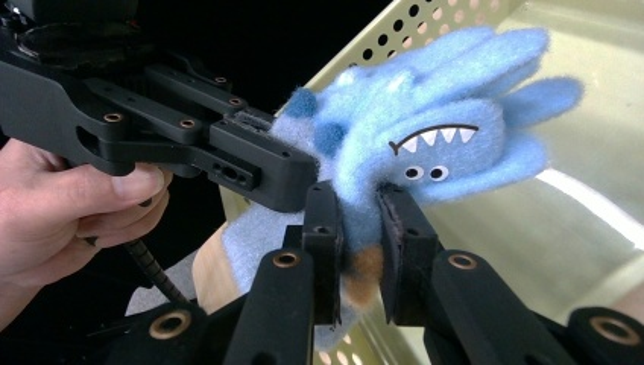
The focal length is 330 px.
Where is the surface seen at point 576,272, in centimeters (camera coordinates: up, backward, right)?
(-4.6, -17.0, 13.3)

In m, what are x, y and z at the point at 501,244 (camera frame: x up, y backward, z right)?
(-0.036, -0.197, 0.109)

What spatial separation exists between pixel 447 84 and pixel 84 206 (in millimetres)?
139

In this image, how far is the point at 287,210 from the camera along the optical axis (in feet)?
0.392

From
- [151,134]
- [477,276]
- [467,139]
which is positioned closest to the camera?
[477,276]

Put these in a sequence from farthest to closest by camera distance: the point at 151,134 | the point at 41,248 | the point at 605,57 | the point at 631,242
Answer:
the point at 605,57, the point at 631,242, the point at 41,248, the point at 151,134

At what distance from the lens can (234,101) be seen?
146 mm

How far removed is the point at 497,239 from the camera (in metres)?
0.200

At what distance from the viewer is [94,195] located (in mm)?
126

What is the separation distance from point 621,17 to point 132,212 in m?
0.320

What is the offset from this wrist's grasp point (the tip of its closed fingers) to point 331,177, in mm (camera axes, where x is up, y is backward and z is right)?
(10, -5, -5)

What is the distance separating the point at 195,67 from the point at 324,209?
0.117 m

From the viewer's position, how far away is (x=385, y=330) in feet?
0.696

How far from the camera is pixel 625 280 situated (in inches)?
6.22

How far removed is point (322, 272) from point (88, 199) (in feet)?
0.353

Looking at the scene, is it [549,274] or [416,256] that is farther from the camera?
[549,274]

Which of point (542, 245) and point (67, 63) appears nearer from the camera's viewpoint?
point (67, 63)

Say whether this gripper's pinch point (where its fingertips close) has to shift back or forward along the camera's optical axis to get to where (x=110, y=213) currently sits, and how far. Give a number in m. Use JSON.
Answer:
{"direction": "forward", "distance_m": 0.046}

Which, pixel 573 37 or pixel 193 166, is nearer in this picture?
pixel 193 166

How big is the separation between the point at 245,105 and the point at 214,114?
16 millimetres

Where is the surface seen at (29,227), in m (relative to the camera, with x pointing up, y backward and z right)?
(-0.018, -0.131, -0.117)

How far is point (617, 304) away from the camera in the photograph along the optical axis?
156 millimetres

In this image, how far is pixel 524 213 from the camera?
0.648ft

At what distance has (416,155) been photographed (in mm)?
89

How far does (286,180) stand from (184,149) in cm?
3.7

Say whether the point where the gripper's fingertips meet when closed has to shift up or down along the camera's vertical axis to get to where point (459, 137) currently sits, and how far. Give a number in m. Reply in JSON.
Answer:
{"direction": "up", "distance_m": 0.020}

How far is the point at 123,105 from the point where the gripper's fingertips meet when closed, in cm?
8.5
